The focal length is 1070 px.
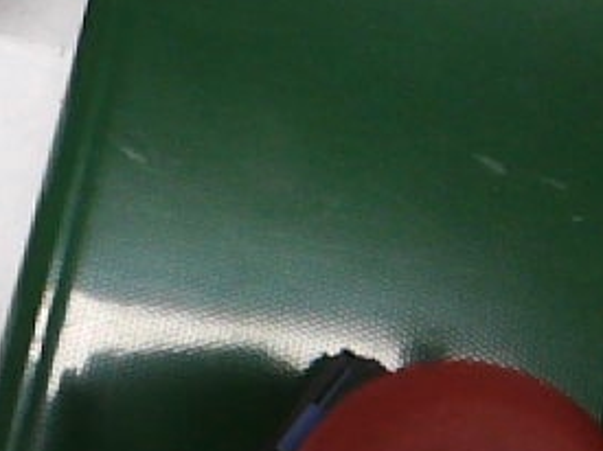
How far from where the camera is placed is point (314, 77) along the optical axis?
0.629ft

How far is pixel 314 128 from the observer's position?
0.624 feet

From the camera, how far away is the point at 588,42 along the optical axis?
196 mm

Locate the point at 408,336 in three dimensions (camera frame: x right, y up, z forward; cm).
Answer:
(1.8, -1.9, 18.6)

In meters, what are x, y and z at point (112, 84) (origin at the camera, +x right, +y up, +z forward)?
(-0.034, 0.025, 0.189)

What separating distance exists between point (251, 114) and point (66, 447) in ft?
0.21

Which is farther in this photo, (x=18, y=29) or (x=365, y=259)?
(x=18, y=29)

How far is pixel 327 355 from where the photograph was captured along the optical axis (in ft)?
0.61

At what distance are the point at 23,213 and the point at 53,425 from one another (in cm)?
8.6

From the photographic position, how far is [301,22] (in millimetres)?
193

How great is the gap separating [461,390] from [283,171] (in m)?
0.09

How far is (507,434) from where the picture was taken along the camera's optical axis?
10.9 cm

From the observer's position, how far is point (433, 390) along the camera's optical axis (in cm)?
11.1

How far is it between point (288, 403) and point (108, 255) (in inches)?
1.56

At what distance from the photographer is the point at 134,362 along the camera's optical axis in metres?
0.18

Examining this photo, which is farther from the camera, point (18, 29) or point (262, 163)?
point (18, 29)

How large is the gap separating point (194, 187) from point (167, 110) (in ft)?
0.05

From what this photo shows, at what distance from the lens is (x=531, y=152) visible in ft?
0.63

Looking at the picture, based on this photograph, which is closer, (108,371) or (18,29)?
(108,371)

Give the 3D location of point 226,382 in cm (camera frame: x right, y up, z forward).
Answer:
(-1.3, -2.6, 18.3)
